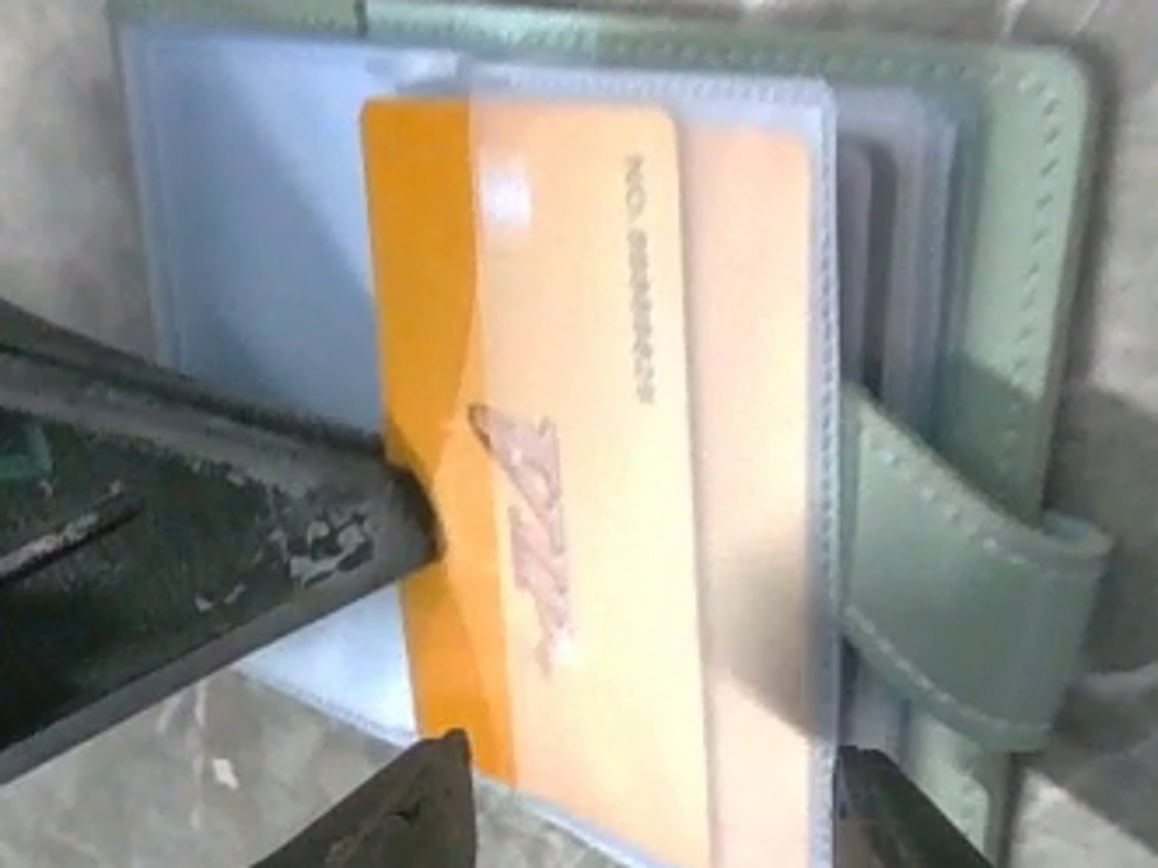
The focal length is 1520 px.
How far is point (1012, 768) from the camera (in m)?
0.16
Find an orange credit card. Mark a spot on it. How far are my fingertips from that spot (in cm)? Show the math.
Where the fingertips would meet: pixel (644, 775), depth ≈ 14.9 cm
Orange credit card: pixel (526, 190), depth ≈ 16.4 cm
Forward = object depth − fingertip depth = 16.4 − 14.9 = 1.5 cm
Right of the fingertips ≈ -1.3 cm
Down from the fingertips ≈ -6.1 cm
Distance = √(forward² + right² + down²) = √(1.5² + (-1.3)² + (-6.1)²) = 6.4 cm
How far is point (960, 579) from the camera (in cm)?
14.4
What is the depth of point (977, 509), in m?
0.14
